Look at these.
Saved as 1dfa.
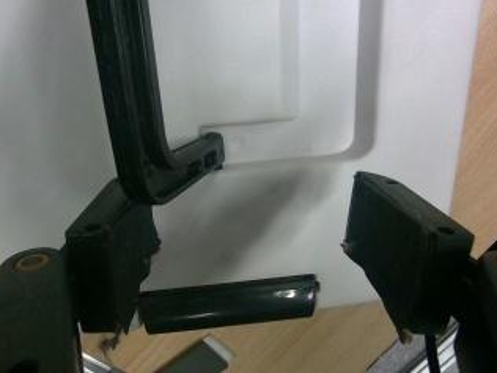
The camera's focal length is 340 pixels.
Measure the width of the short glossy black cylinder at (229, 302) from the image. About 1.7 centimeters.
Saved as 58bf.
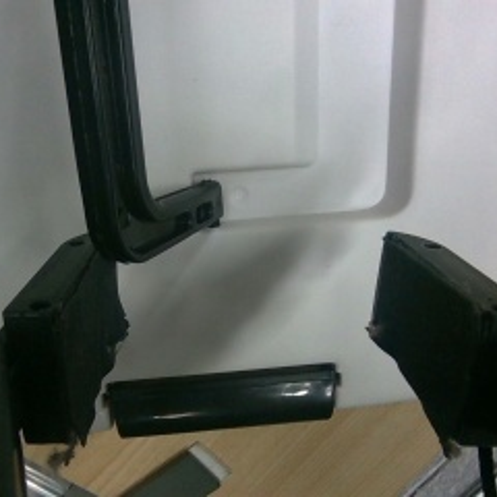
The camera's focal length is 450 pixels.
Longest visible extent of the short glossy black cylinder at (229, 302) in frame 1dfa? Somewhere around 6.9 centimeters.
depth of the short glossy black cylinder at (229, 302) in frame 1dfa Maybe 13.3 centimeters.
